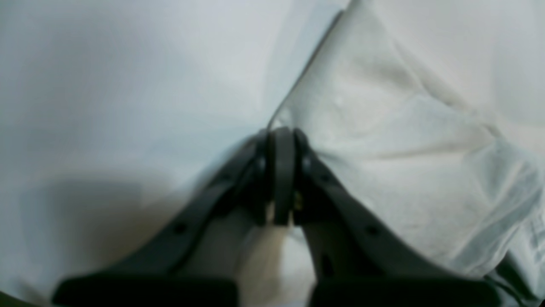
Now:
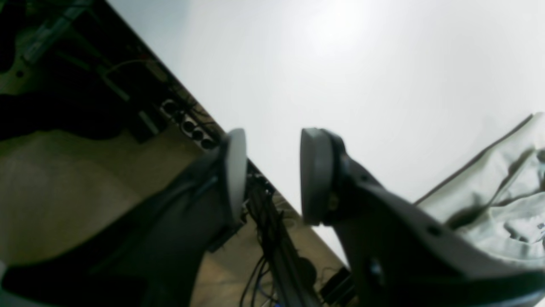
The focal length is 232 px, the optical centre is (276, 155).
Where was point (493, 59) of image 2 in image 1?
out of view
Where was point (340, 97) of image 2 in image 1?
out of view
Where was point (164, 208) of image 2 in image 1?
on the gripper
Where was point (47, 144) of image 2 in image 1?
out of view
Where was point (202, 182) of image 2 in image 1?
on the gripper
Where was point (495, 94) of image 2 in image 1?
out of view
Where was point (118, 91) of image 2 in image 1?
out of view
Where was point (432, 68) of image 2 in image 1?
out of view
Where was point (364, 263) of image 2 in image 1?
on the gripper
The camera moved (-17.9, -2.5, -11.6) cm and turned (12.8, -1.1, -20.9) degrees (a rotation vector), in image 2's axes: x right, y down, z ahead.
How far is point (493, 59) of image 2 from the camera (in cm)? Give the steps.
Same point in image 1: out of view, so can't triangulate
Depth by eye ≈ 19.8 cm
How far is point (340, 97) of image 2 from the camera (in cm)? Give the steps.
Same point in image 1: out of view, so can't triangulate
Depth by eye ≈ 17.9 cm
